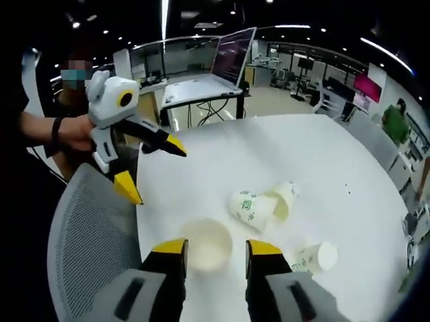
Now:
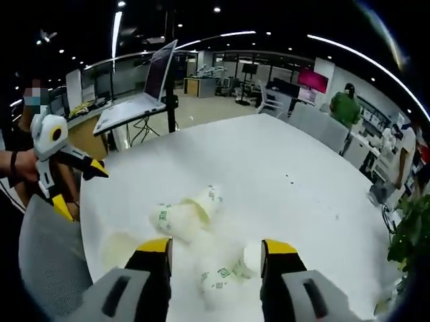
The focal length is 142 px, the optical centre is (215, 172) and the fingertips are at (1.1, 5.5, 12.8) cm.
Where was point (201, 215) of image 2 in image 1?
[277, 210]
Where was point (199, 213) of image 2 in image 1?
[276, 208]
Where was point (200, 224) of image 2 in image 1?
[272, 217]
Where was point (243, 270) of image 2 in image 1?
[312, 268]
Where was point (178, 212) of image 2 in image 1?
[262, 204]
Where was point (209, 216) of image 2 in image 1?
[289, 212]
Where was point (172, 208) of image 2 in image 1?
[257, 199]
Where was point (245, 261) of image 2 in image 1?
[319, 259]
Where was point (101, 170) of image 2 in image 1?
[179, 148]
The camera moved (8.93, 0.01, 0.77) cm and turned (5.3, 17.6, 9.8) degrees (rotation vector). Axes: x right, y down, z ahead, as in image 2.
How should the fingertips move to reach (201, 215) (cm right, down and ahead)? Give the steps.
Same point in image 1: (277, 210)
Lens distortion: too large to triangulate
Depth by eye ≈ 25.8 cm
Right of the camera ≈ -2.6 cm
Down from the camera ≈ 8.3 cm
From the fingertips = (right, down, depth) - fingertips = (-2.6, 8.3, 25.8) - (1.1, 5.5, 12.8) = (-3.7, 2.8, 13.0) cm
Between the fingers? no
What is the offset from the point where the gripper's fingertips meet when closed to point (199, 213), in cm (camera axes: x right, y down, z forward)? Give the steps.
Same point in image 1: (276, 208)
Lens distortion: too large to triangulate
Depth by eye ≈ 25.6 cm
Right of the camera ≈ -2.9 cm
Down from the camera ≈ 7.8 cm
From the fingertips = (right, down, depth) - fingertips = (-2.9, 7.8, 25.6) - (1.1, 5.5, 12.8) = (-4.0, 2.3, 12.8) cm
Between the fingers? no
